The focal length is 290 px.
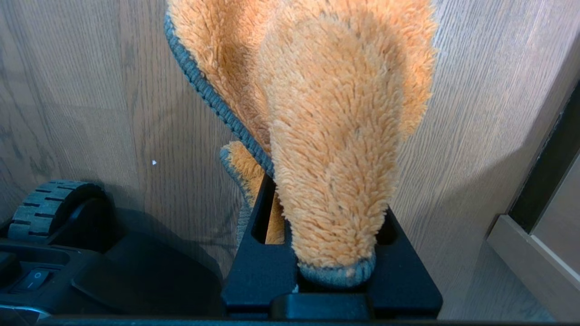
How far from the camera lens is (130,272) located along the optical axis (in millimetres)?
375

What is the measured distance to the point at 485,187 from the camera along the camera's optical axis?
48.5cm

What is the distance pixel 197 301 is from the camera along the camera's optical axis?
1.466ft

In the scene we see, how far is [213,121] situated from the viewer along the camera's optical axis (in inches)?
17.20

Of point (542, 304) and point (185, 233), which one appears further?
point (185, 233)

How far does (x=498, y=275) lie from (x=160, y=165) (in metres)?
0.683

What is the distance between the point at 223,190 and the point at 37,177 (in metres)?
0.316

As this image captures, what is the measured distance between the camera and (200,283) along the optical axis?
1.586 ft

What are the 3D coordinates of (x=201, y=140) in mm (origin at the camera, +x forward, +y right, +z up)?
(450, -134, 34)

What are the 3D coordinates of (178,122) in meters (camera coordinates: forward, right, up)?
(0.439, -0.166, 0.059)

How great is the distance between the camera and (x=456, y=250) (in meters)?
0.544

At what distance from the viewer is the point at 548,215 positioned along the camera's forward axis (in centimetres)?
42.2

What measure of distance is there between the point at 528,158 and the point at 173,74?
1.867ft

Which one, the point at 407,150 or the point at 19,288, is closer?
the point at 19,288

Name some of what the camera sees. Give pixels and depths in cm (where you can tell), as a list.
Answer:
- fluffy orange cloth (335, 135)
- switch panel (32, 280): 29.5 cm

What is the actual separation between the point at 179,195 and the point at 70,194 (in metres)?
0.150

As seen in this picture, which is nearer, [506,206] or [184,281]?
[184,281]

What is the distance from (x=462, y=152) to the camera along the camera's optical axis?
456mm
